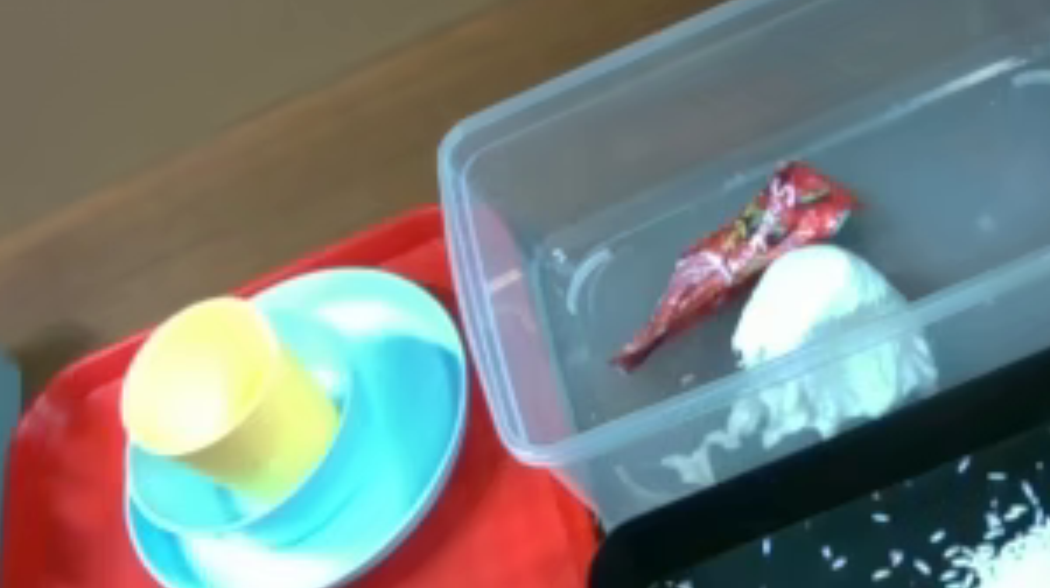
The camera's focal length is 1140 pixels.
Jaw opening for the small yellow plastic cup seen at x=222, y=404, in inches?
2.5 in
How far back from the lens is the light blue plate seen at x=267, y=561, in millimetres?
521 mm
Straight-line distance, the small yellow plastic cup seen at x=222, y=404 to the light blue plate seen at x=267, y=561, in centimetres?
9.1 cm
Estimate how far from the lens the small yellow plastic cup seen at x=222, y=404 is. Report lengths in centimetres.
47.0 cm
